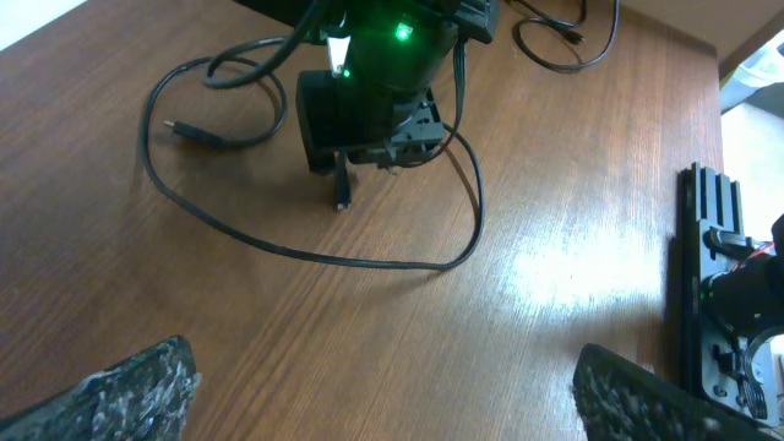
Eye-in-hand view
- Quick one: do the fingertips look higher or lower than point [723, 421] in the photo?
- Higher.
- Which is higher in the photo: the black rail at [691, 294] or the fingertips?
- The black rail at [691, 294].
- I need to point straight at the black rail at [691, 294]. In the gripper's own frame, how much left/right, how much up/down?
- 30.2 centimeters right, 17.0 centimeters down.
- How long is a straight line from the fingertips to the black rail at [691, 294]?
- 43.0 centimeters.
